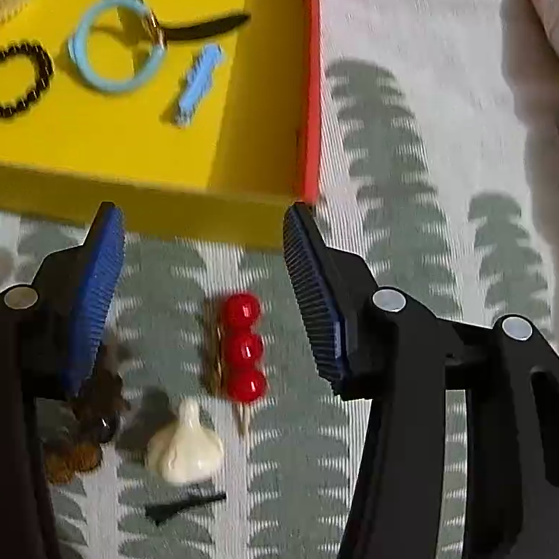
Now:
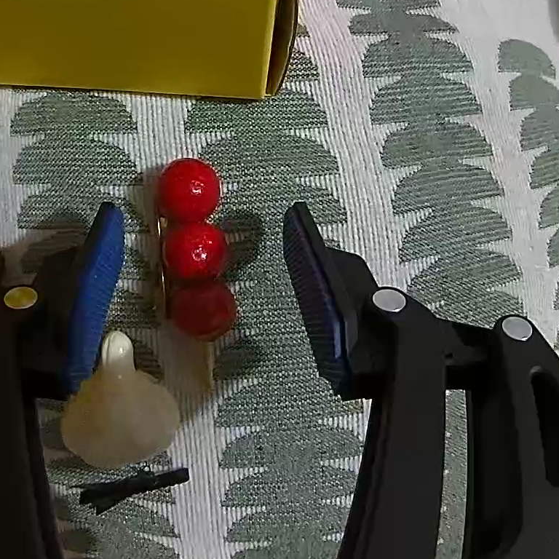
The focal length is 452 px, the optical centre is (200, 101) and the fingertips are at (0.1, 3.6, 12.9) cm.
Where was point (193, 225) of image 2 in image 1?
[242, 332]
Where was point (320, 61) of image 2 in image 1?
[333, 221]
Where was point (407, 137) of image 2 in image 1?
[392, 274]
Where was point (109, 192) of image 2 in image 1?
[185, 309]
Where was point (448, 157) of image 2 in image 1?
[421, 287]
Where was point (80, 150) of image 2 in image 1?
[164, 278]
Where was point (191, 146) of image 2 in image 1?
[242, 279]
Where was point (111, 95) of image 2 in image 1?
[187, 241]
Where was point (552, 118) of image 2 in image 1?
[510, 252]
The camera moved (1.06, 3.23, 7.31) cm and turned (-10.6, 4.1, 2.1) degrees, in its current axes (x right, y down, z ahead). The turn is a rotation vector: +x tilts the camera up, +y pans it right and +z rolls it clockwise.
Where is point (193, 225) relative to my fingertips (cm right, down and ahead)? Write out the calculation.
In image 1: (242, 332)
Lens distortion: too large to triangulate
Depth ≈ 12.8 cm
Right of the camera = (x - centre x) * depth / focal length = (193 - 200) * 12.8 / 452 = -0.2 cm
Down from the camera = (y - centre y) * depth / focal length = (225 - 101) * 12.8 / 452 = 3.5 cm
Offset = (right, down, depth) - fingertips = (-0.2, 3.5, 12.8) - (0.1, 3.6, 12.9) = (-0.3, -0.1, -0.1) cm
Between the fingers? yes
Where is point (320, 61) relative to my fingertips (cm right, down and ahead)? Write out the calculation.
In image 1: (333, 221)
Lens distortion: too large to triangulate
Depth ≈ 15.9 cm
Right of the camera ≈ 4.4 cm
Down from the camera ≈ -1.5 cm
Offset = (right, down, depth) - fingertips = (4.4, -1.5, 15.9) - (0.1, 3.6, 12.9) = (4.3, -5.1, 3.0) cm
Between the fingers? no
